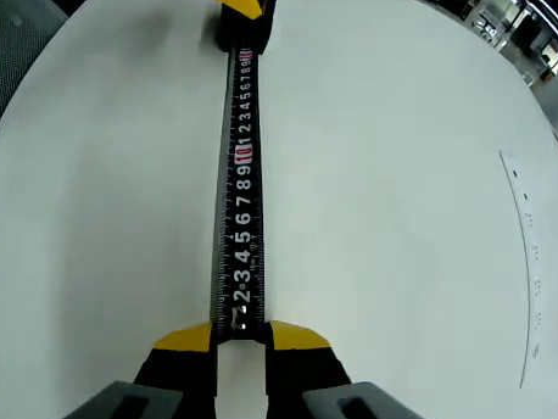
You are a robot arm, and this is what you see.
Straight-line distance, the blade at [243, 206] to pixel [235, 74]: 0.108 m.
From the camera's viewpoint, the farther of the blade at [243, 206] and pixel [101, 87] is pixel [101, 87].
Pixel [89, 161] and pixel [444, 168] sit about 0.288 m from each other.
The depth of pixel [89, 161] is 0.141 m.
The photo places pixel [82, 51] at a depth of 0.174 m.
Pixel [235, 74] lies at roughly 0.174 m from the camera.
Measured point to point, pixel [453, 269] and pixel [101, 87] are 0.326 m apart.
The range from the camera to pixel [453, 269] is 0.168 m.
